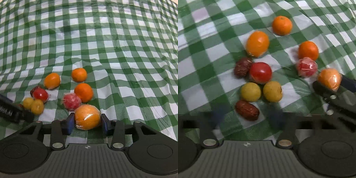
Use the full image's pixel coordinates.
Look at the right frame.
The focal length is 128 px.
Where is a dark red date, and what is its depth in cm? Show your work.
Position in the image: (246, 110)
Endpoints: (235, 104), (258, 117)
Span in pixels = √((258 − 235)² + (117 − 104)²) = 26 px
Real span ≈ 3.3 cm
Depth = focal length × real span / span in pixels = 128 × 3.3 / 26 = 16.2 cm
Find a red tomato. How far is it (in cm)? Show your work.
Position in the image: (260, 72)
Endpoints: (249, 71), (272, 74)
Span in pixels = √((272 − 249)² + (74 − 71)²) = 23 px
Real span ≈ 3.1 cm
Depth = focal length × real span / span in pixels = 128 × 3.1 / 23 = 17.3 cm
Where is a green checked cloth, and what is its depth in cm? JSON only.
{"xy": [183, 28], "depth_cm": 22.6}
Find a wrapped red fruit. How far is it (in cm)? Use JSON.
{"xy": [306, 66], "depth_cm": 16.8}
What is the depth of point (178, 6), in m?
0.22
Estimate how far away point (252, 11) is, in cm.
23.7
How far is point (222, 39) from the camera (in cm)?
21.1
